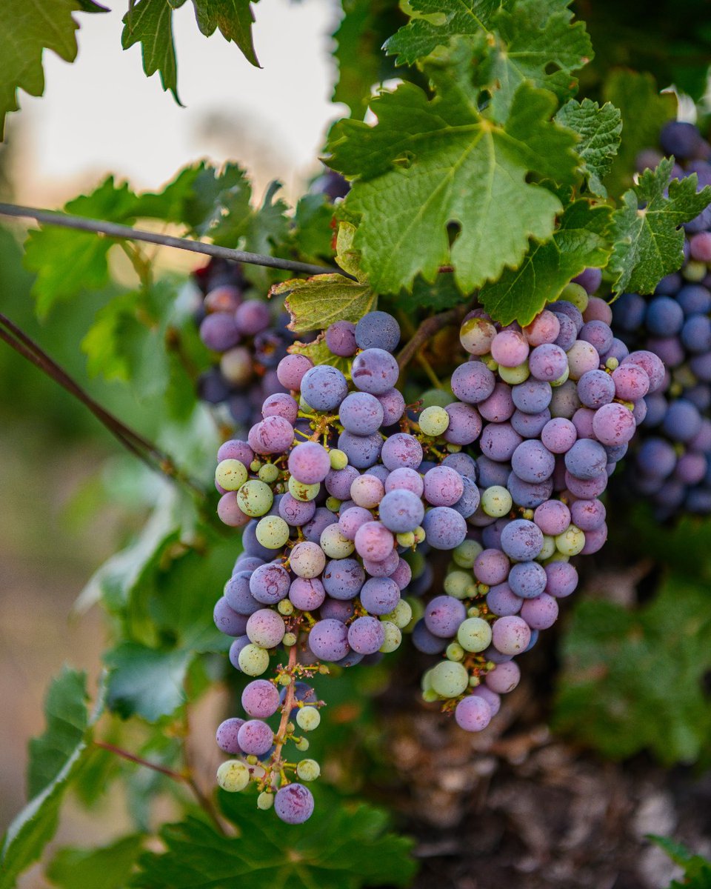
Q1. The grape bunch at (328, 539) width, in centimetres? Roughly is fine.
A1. Something like 7 cm.

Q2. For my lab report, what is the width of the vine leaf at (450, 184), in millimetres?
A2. 76 mm or so.

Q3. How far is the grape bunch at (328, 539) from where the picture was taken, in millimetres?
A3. 309 mm from the camera.

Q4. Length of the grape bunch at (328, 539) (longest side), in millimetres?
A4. Roughly 164 mm at its longest.

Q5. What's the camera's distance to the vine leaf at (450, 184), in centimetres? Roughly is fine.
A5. Close to 31 cm.

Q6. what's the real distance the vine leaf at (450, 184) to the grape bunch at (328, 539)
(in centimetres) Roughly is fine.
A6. Estimated: 12 cm.

